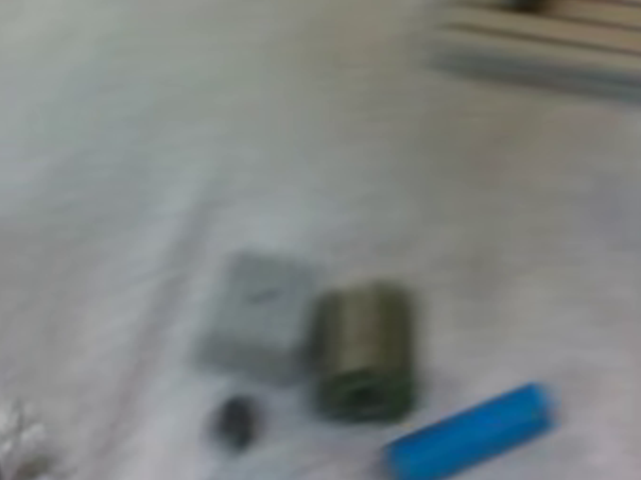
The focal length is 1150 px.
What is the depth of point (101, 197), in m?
0.502
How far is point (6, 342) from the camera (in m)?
0.447
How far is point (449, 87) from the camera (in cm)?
55.4
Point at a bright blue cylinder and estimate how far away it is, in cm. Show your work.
Location: (424, 458)
Opposite edges: (392, 472), (547, 401)
Span in pixels = √((547 - 392)² + (472 - 401)²) = 170 px
Actual span ≈ 6.2 cm
Distance from the camera = focal length × actual span / span in pixels = 1150 × 6.2 / 170 = 41.9 cm
